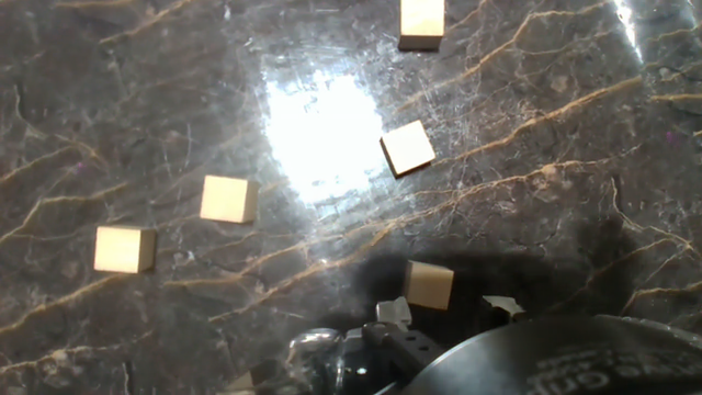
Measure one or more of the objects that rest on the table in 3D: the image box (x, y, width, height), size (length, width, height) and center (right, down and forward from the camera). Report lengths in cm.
- wooden cube: [94, 226, 62, 47], [2.2, 2.0, 2.0], [-10.3, 2.4, 23.5] cm
- wooden cube: [200, 176, 59, 47], [2.3, 1.9, 2.1], [-5.6, 0.1, 23.5] cm

